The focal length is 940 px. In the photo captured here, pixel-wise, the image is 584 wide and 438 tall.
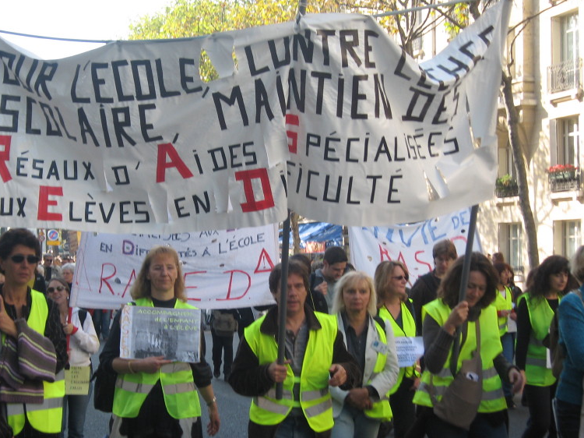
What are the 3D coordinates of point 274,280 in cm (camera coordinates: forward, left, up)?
(526, 10, -34)

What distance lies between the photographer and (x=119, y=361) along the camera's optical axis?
5.03 meters

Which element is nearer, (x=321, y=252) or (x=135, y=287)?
(x=135, y=287)

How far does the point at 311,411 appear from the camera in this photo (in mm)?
4843

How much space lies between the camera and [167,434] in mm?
4937

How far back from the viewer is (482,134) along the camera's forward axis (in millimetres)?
4746

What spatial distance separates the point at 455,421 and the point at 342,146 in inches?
61.3

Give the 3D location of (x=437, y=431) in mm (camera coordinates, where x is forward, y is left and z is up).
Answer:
(5027, -772, -1129)

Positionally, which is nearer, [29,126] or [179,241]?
[29,126]

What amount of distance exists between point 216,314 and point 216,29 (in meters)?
25.9

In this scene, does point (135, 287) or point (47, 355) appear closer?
point (47, 355)

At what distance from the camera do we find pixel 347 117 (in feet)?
15.1

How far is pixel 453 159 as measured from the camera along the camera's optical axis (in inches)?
187

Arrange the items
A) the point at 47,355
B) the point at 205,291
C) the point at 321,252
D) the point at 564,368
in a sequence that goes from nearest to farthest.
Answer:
1. the point at 47,355
2. the point at 564,368
3. the point at 205,291
4. the point at 321,252

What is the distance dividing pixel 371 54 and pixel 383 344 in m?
1.80

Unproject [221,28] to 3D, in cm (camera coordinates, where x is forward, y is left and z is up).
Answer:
(3989, 297, 802)

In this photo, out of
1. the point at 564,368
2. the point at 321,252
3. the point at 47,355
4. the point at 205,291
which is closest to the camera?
the point at 47,355

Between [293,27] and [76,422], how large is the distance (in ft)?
13.0

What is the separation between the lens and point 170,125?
453cm

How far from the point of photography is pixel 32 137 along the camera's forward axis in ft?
14.8

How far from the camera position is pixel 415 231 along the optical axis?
10.8 meters

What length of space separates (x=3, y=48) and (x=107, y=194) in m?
0.85

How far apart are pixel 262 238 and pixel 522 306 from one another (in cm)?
306
